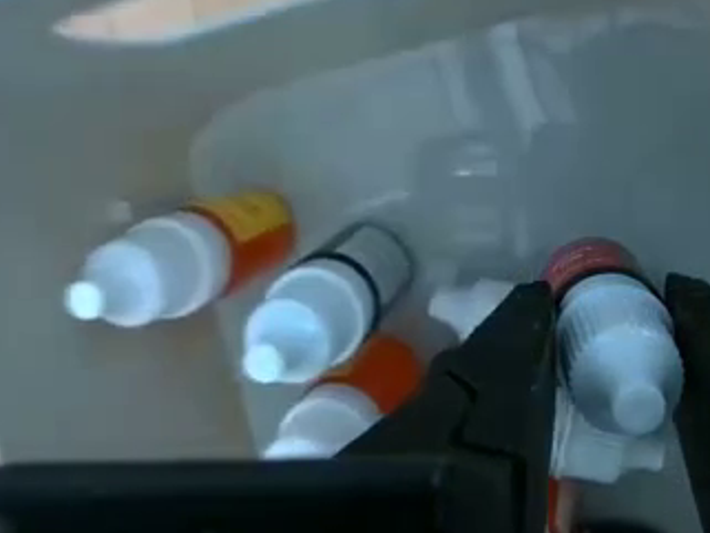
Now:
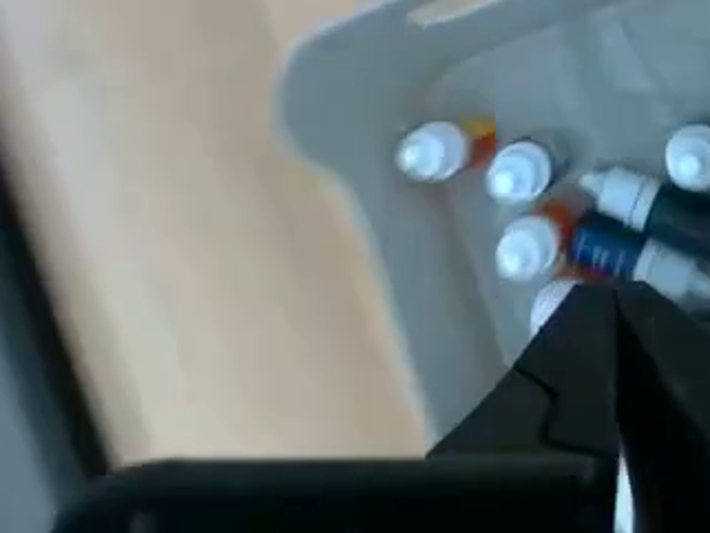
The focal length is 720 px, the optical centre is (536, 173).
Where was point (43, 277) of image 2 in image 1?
out of view
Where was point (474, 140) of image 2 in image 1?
[240, 245]
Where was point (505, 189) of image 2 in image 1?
[271, 364]
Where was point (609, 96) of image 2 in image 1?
[480, 177]
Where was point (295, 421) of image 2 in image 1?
out of view
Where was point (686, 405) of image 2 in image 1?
on the gripper
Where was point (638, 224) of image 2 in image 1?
hidden
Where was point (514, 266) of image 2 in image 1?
hidden
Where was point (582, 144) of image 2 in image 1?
[433, 252]
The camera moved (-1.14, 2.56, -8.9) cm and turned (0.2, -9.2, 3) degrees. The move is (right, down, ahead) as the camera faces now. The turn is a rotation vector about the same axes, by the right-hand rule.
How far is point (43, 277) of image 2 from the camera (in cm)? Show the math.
Same point in image 1: out of view, so can't triangulate
Depth: about 31.6 cm
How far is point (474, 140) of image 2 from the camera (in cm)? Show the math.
Same point in image 1: (240, 245)
Lens distortion: small
With the camera's turn undone = (240, 245) rotated by (-0.2, 9.2, -3) degrees = (372, 256)
Shift in y = 256 - 140 = 116 px
Pixels from centre = 256 - 173 = 83 px
Depth = (focal length * move down - pixels from centre * move ahead) / shift = (720 * 2.56 - 83 * (-8.9)) / 116 = (1843.2 - (-738.7)) / 116 = 2581.9 / 116 = 22.3 cm
